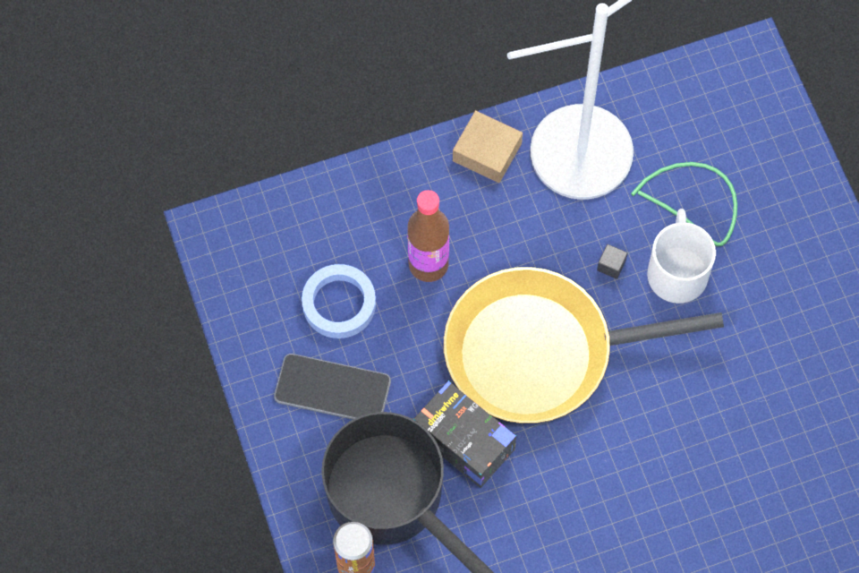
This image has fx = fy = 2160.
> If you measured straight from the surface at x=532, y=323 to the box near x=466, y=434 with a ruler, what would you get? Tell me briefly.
0.22 m
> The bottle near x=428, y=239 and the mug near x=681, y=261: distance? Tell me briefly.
My estimate is 0.41 m.
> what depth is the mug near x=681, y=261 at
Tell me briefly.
That's 3.23 m.
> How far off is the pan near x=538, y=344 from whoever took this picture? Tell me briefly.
About 3.18 m from the camera.
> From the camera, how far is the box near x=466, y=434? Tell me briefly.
Depth: 3.06 m.
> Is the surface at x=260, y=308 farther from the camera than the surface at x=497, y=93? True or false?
False.
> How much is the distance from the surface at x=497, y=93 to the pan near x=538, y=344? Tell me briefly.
It comes to 1.29 m.
